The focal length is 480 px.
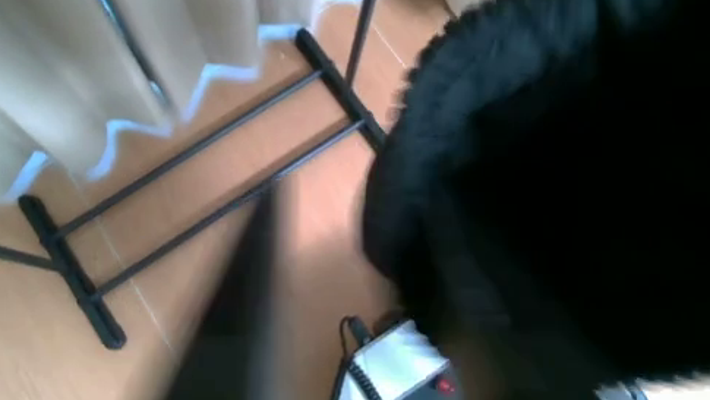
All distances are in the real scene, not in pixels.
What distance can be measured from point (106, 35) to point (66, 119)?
25.0 centimetres

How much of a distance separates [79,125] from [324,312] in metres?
0.684

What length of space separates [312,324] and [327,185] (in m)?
0.333

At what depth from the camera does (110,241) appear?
42.68 inches

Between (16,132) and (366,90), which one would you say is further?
(366,90)

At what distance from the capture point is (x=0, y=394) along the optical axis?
98.8 centimetres

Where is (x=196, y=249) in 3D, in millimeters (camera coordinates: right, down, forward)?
(-377, 119, 1109)

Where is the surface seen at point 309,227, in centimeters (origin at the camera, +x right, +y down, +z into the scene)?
(-11.1, 6.7, 114.0)

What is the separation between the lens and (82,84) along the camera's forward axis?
0.941 meters

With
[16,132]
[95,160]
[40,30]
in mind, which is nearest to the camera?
[40,30]

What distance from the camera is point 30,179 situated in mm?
1087

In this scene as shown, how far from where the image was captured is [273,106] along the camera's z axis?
121.3 centimetres

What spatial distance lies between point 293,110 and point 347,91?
0.145 meters

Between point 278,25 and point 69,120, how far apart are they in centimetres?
55.4

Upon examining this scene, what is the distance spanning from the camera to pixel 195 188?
1.139 metres

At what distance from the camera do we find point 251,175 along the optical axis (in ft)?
3.819

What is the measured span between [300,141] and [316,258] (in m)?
0.299

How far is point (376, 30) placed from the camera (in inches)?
51.16

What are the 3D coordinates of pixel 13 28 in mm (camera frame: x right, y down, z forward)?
(-544, -274, 722)

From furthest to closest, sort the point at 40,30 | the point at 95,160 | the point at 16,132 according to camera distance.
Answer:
1. the point at 95,160
2. the point at 16,132
3. the point at 40,30

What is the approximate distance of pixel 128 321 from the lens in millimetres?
1053
